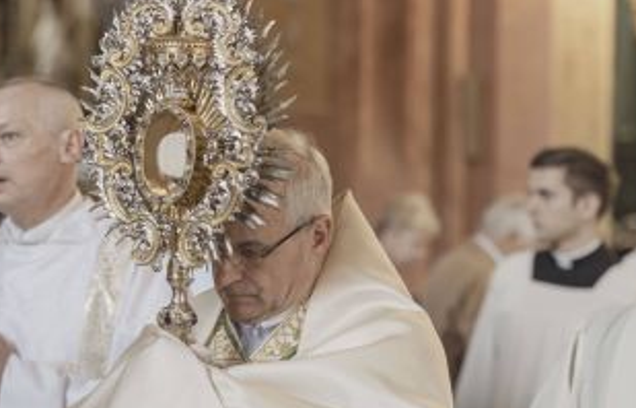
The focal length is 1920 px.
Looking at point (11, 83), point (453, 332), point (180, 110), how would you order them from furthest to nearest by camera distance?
point (453, 332) → point (11, 83) → point (180, 110)

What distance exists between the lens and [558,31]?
12758 millimetres

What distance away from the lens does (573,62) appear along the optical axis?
12900 millimetres

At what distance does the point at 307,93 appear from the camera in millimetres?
12309

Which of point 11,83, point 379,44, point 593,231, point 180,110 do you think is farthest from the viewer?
point 379,44

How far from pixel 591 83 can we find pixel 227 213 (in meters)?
9.76

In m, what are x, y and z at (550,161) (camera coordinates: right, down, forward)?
(0.78, -0.14, 6.49)

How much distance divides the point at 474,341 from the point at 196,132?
10.9 feet

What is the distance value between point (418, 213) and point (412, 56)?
3302 mm

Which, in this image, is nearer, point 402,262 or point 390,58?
point 402,262

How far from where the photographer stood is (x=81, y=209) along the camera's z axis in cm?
491

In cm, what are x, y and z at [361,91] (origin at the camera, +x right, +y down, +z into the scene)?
(27, -71, 1219)

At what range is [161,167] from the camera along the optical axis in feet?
11.8

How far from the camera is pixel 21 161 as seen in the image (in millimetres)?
4756

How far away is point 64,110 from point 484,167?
780cm

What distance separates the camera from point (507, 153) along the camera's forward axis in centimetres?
1239

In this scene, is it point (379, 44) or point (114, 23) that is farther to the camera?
point (379, 44)

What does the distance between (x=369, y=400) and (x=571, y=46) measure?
31.2ft

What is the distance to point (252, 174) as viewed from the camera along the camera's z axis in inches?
140

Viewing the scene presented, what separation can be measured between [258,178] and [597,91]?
9.76m

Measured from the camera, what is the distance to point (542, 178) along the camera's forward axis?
6466 mm

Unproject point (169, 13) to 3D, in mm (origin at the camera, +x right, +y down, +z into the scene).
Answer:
(-277, -356, 3585)

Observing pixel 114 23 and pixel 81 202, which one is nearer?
pixel 114 23
